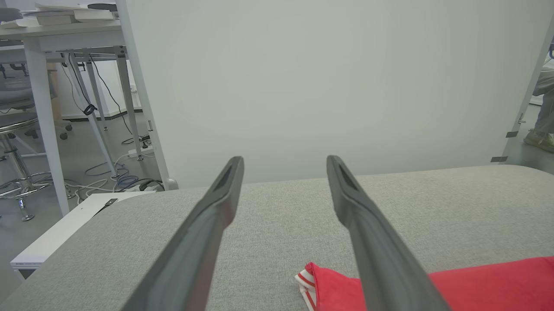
* **the pale wall panel located at (324, 77) depth:** 61.1 cm.
* **measured distance the garment located at (476, 280) to the pale wall panel located at (324, 77):** 53.1 cm.
* **the spot at (130, 104) distance from lens:** 132.6 cm.
* **depth reading for the garment located at (476, 280):** 22.9 cm.
* **depth of the spot at (231, 76):** 61.0 cm.
* **the spot at (227, 293) distance to camera:** 24.6 cm.
